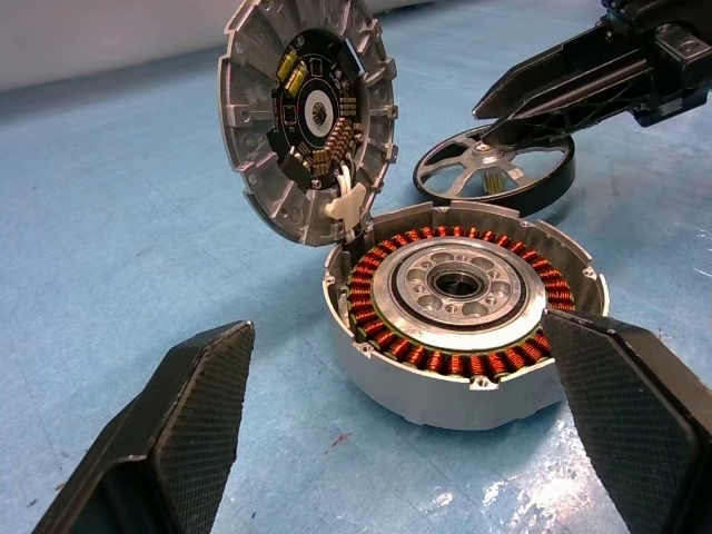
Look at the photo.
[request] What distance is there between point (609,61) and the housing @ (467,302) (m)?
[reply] 0.141 m
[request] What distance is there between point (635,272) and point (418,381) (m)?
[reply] 0.132 m
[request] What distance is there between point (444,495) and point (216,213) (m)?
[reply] 0.181 m
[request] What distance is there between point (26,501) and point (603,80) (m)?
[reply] 0.260 m
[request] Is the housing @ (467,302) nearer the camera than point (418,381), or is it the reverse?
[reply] point (418,381)
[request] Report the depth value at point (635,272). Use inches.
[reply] 7.5 in
